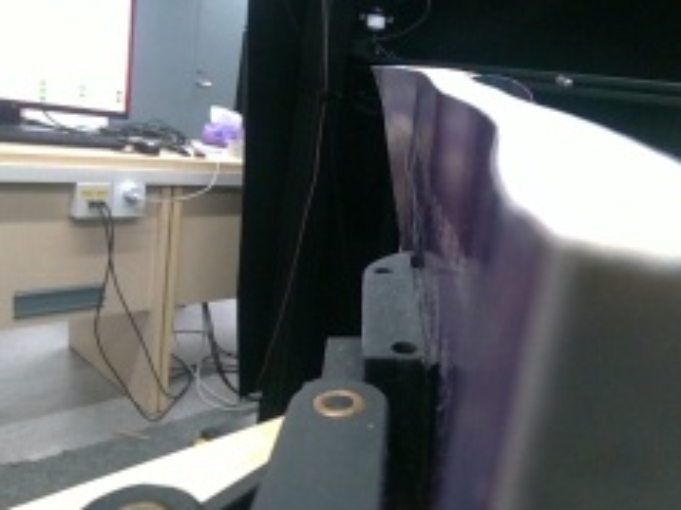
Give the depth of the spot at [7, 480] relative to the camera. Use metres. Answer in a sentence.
The estimated depth of the spot at [7, 480] from the camera is 1.462 metres.
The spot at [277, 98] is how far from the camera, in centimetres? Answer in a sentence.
Seen from the camera, the spot at [277, 98] lies at a depth of 149.8 centimetres.
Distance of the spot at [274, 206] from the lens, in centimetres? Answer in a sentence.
The range from the camera to the spot at [274, 206] is 158.2 centimetres.
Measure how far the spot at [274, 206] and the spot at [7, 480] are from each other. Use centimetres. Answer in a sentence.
The distance from the spot at [274, 206] to the spot at [7, 480] is 89.5 centimetres.
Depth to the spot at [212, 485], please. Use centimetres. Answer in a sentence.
The spot at [212, 485] lies at roughly 54.9 centimetres from the camera.
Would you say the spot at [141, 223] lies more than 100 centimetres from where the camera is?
Yes
